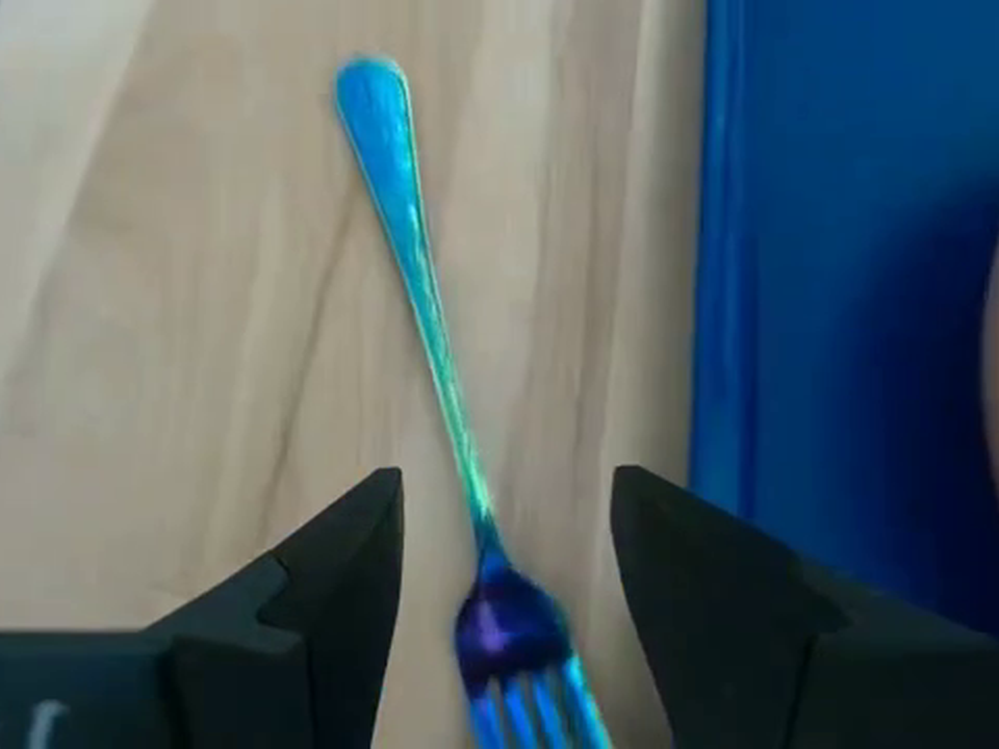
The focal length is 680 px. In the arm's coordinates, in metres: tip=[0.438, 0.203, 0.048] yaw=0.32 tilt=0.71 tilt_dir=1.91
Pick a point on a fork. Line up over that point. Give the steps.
Fork: pixel (436, 356)
Going straight down, the gripper lands at: (490, 527)
Gap right in the image ≈ -0.012 m
Gap up in the image ≈ 0.041 m
Image right, in the arm's axes = (cos(yaw), sin(yaw)) = (cos(0.32), sin(0.32)) = (0.949, 0.315)
Image up, in the arm's axes = (-sin(yaw), cos(yaw)) = (-0.315, 0.949)
Move = gap right × image right + gap up × image up = -0.012 × (0.949, 0.315) + 0.041 × (-0.315, 0.949) = (-0.024, 0.035) m
Goal = tip + move = (0.438, 0.203) + (-0.024, 0.035) = (0.414, 0.238) m
Distance to move = √((-0.024)² + 0.035²) = 0.042 m
Lined up before the move (within 0.02 m)? 0.042 ≥ 0.02, so no
